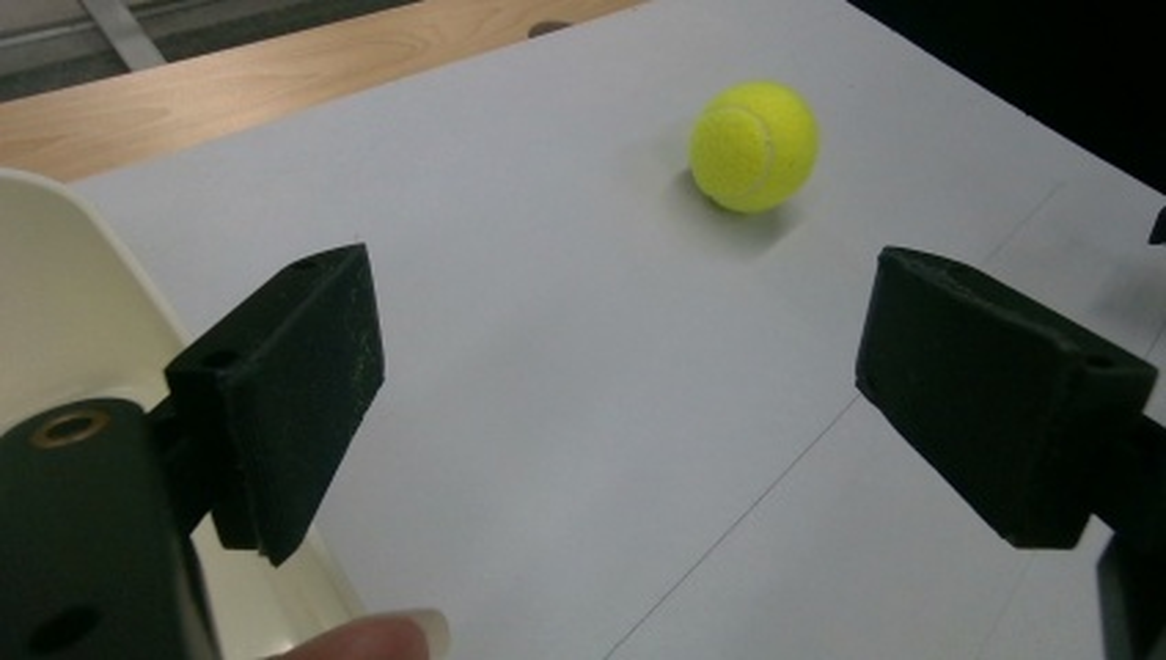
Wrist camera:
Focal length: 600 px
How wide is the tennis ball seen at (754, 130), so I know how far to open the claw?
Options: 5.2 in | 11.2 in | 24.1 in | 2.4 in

2.4 in

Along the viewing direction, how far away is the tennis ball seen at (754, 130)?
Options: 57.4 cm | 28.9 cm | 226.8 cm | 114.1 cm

28.9 cm

